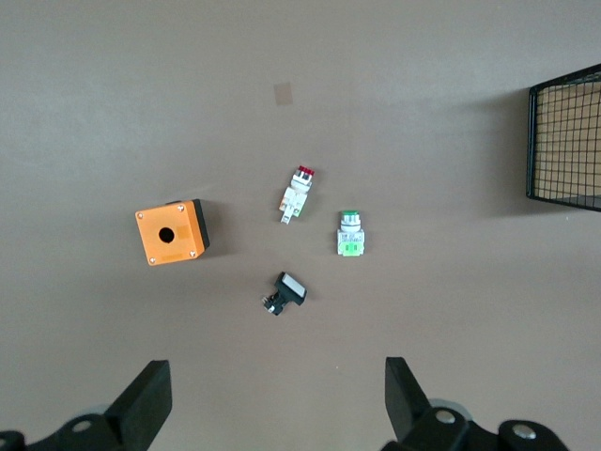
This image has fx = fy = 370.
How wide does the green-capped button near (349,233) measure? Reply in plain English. Just about 3.9 cm.
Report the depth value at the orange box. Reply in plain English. Around 50.3 cm.
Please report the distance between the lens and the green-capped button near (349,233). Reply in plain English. Depth: 52.5 cm.
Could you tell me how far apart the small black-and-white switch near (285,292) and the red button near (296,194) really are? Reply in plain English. My estimate is 14.6 cm.
